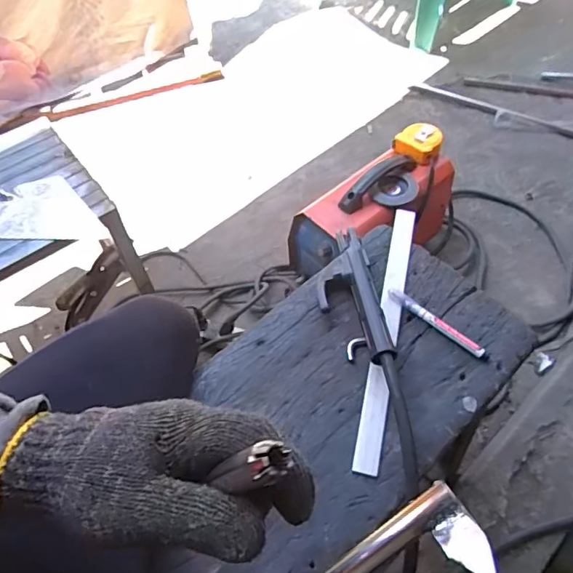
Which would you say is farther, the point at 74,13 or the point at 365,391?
the point at 74,13

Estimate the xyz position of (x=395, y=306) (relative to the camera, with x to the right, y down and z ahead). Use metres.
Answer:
(0.133, 0.024, 0.607)

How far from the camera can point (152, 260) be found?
1.138m

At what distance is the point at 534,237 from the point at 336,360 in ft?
2.676

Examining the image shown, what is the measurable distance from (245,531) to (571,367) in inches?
32.45

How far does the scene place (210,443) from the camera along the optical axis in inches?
10.38

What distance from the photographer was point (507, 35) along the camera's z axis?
1.605 m

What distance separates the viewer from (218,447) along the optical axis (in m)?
0.263

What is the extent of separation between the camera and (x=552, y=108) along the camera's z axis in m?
1.393

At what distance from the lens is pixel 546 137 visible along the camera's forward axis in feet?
4.407

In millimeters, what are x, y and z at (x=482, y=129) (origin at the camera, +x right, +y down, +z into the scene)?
(539, -433, 1374)

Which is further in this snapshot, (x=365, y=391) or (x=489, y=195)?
(x=489, y=195)

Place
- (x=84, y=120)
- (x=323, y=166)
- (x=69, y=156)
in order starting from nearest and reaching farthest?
(x=69, y=156) → (x=323, y=166) → (x=84, y=120)

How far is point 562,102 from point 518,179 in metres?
0.336

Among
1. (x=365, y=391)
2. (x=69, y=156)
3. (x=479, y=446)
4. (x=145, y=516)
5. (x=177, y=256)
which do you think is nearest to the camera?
(x=145, y=516)

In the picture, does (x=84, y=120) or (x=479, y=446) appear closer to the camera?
(x=479, y=446)

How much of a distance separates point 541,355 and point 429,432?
59.8 cm

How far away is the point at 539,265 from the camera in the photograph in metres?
1.125

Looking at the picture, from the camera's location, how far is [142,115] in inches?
58.76

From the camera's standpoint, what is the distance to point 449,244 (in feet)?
3.773

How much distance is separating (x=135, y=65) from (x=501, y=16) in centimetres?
120.5

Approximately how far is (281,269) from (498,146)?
0.713 m

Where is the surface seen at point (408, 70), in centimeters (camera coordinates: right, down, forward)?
(36.7, -65.1, 150.3)
